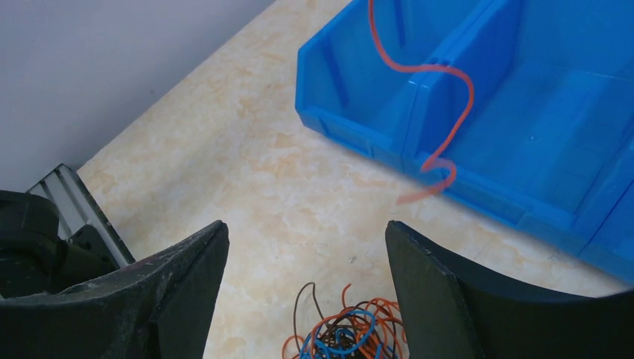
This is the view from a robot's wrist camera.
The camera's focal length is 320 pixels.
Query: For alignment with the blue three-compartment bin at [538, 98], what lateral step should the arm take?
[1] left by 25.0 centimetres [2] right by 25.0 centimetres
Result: [2] right by 25.0 centimetres
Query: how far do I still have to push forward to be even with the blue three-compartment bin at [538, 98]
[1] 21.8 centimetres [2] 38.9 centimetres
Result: [1] 21.8 centimetres
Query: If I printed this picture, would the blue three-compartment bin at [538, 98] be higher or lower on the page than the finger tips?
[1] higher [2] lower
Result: [1] higher
